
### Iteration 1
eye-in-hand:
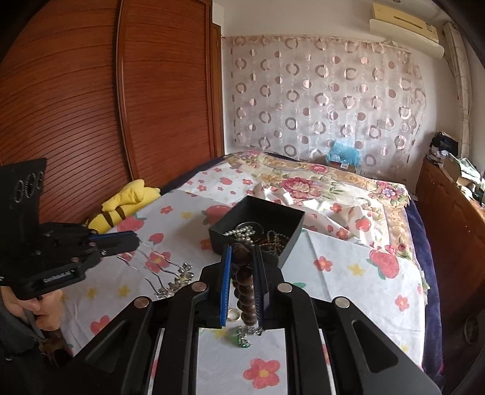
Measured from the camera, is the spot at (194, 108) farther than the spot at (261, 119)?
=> No.
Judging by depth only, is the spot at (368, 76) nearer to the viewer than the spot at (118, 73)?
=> No.
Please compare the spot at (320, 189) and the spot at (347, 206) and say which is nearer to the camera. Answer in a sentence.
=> In this photo, of the spot at (320, 189) and the spot at (347, 206), the one closer to the camera is the spot at (347, 206).

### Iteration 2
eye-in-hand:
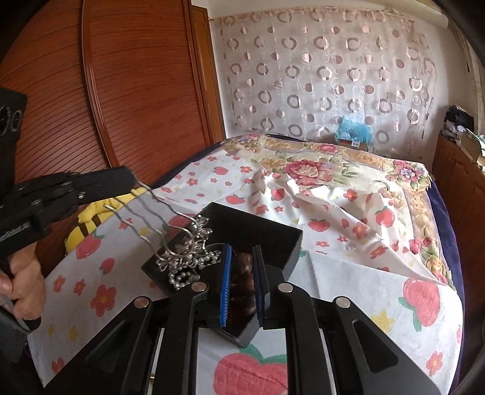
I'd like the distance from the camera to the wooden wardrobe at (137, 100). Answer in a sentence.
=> From where the picture was taken, the wooden wardrobe at (137, 100) is about 28.6 inches away.
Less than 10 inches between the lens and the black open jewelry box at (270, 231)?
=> Yes.
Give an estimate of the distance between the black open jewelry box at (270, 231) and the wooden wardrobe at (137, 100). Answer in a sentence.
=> The straight-line distance between the black open jewelry box at (270, 231) and the wooden wardrobe at (137, 100) is 37.1 inches.
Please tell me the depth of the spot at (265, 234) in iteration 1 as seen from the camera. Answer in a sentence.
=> The spot at (265, 234) in iteration 1 is at a depth of 14.2 inches.
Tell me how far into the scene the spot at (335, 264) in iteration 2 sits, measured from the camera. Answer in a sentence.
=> The depth of the spot at (335, 264) in iteration 2 is 8.2 inches.
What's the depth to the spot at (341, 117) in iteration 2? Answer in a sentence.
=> Along the camera's viewing axis, the spot at (341, 117) in iteration 2 is 59.9 inches out.
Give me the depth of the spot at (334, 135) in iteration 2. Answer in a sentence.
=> The spot at (334, 135) in iteration 2 lies at roughly 64.0 inches from the camera.
